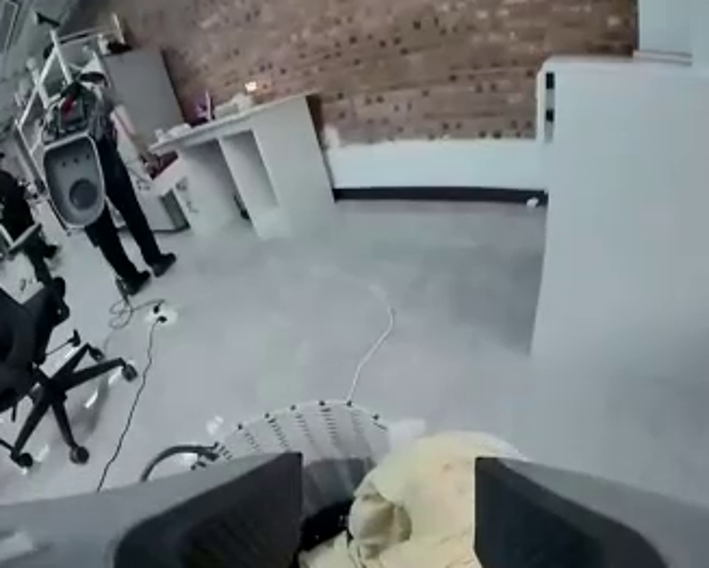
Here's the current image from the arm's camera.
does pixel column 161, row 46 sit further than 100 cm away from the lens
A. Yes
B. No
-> A
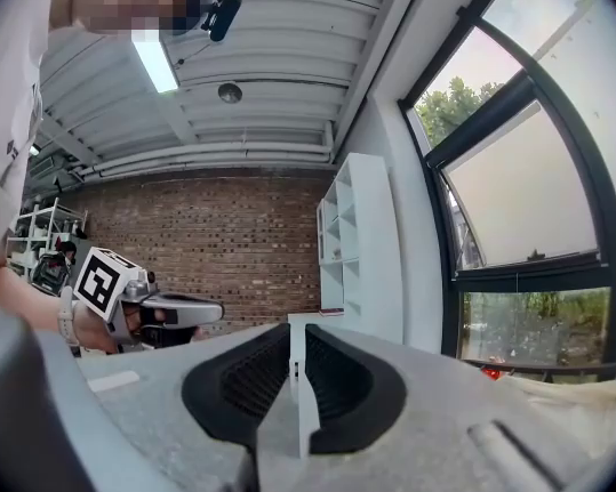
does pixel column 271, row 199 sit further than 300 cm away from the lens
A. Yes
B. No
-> B
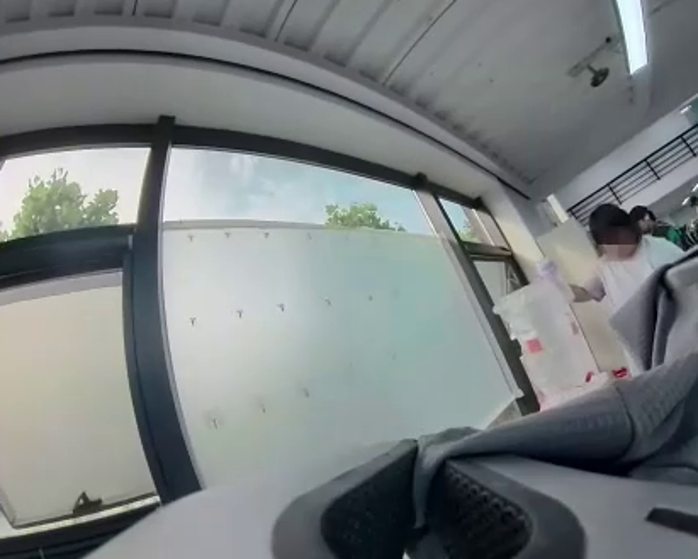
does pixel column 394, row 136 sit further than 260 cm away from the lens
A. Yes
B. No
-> B
